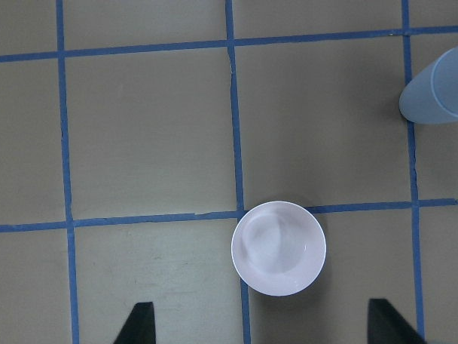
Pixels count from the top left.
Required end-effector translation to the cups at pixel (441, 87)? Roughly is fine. Right 214mm / up 137mm / forward 229mm.
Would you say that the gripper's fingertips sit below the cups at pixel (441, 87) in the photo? Yes.
